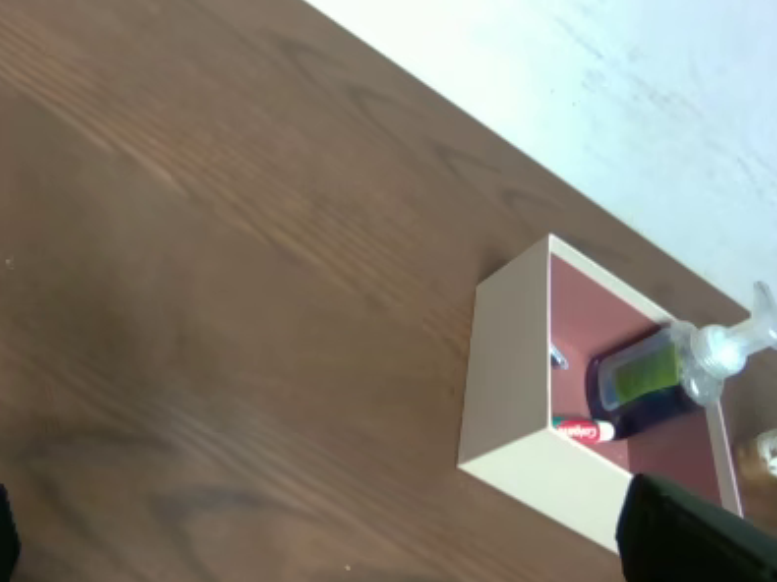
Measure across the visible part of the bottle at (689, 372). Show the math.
Real size ≈ 7.0 cm
Edge pixels: (668, 325), (705, 406)
Size in pixels = √((705 − 668)² + (406 − 325)²) = 89 px
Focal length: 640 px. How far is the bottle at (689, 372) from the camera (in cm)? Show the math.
Depth = focal length × real size / size in pixels = 640 × 7.0 / 89 = 50.3 cm
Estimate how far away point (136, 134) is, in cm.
48.5
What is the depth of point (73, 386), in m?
0.368
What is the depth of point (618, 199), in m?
0.778
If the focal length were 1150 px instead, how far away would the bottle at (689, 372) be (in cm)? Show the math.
Depth = focal length × real size / size in pixels = 1150 × 7.0 / 89 = 90.4 cm
